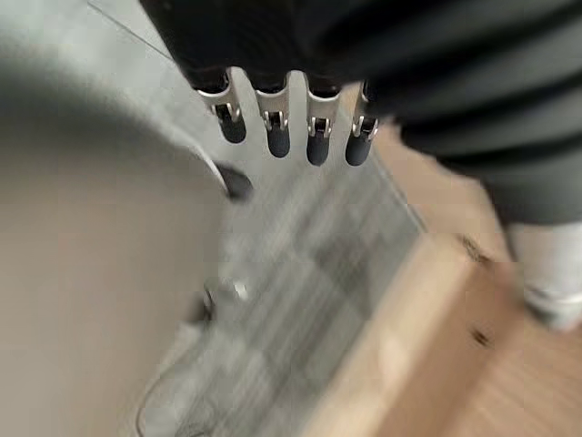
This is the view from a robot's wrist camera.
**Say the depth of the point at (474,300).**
71.1 centimetres.

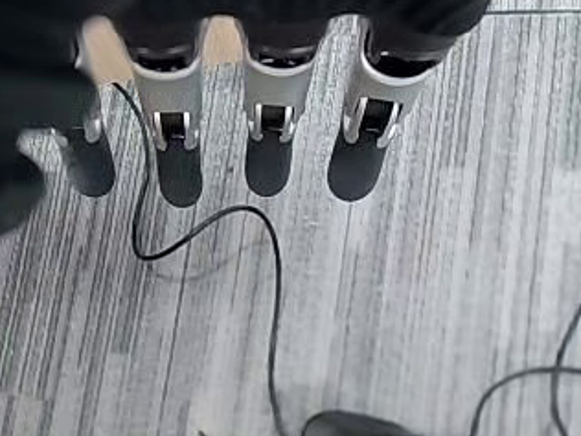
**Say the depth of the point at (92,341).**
65.1 centimetres.

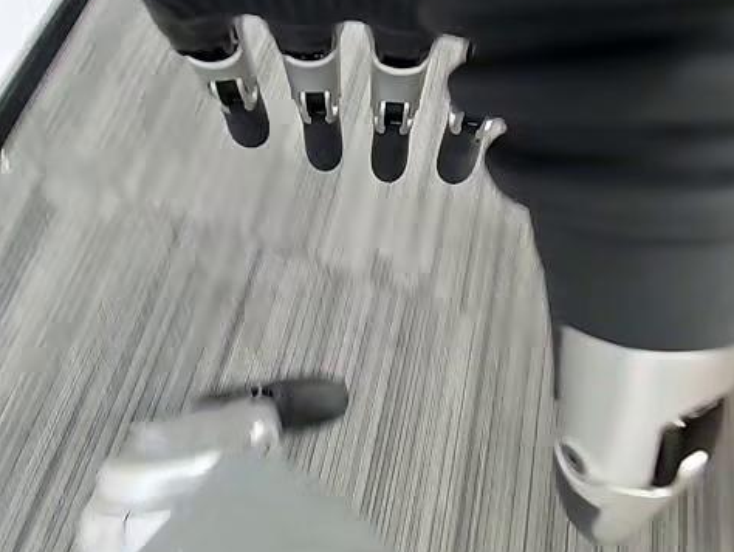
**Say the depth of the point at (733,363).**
6.5 centimetres.

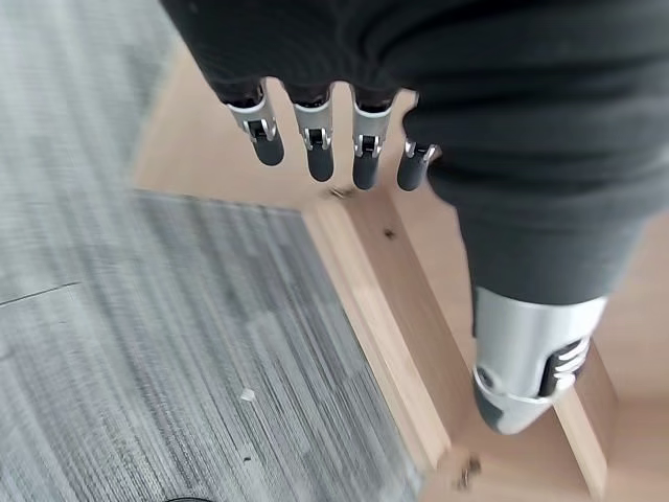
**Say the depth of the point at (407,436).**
89.4 centimetres.

